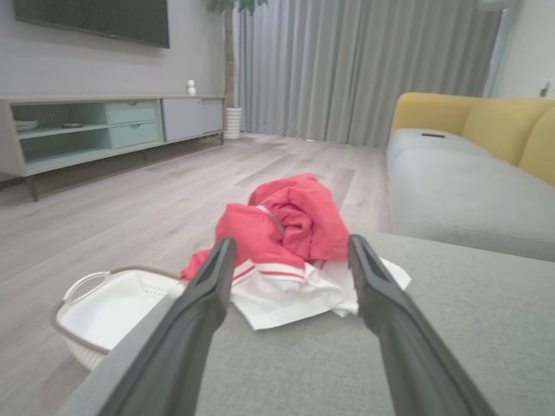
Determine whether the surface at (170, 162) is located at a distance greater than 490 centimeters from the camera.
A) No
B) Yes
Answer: A
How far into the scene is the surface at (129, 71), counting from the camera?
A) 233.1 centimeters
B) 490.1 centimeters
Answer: A
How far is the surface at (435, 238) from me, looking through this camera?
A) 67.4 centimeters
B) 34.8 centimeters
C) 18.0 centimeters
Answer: A
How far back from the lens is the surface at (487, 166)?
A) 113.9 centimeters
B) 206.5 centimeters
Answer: A
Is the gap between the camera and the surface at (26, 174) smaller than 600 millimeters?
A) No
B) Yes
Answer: A
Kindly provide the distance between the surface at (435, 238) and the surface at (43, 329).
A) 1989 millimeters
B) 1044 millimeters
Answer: B
